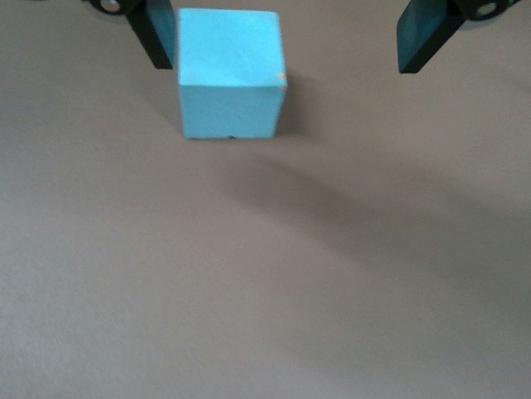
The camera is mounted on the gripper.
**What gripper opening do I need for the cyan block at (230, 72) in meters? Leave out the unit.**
0.059

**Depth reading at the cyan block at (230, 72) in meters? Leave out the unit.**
0.210

